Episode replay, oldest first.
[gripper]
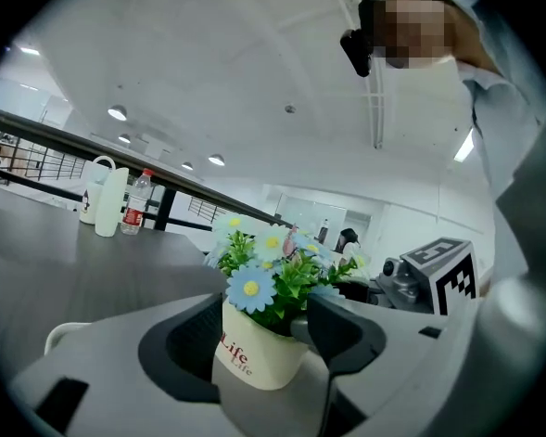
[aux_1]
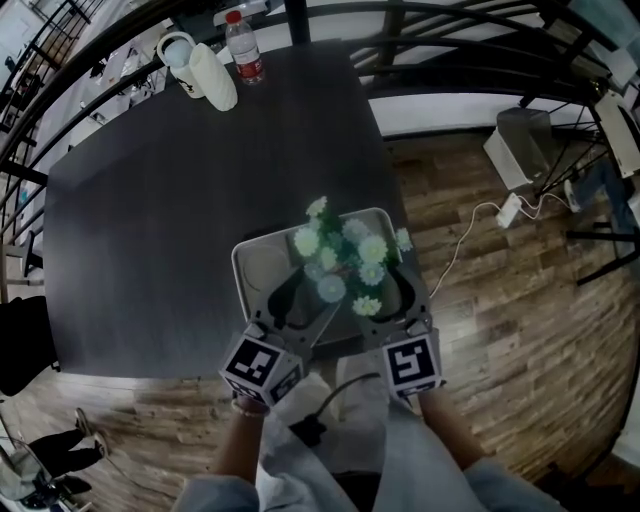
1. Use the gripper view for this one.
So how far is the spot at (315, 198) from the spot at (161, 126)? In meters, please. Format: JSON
{"estimate_m": 6.31}
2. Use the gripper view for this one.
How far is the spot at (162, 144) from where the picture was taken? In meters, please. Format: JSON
{"estimate_m": 4.18}
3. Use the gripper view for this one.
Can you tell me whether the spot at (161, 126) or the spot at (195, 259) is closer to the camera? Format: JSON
{"estimate": "spot at (195, 259)"}
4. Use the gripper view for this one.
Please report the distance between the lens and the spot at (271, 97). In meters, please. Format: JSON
{"estimate_m": 2.51}
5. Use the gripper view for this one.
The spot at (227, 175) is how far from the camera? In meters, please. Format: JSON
{"estimate_m": 4.95}
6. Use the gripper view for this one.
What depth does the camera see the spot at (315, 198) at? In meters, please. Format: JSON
{"estimate_m": 4.93}
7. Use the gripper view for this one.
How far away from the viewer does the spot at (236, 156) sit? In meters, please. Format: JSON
{"estimate_m": 4.79}
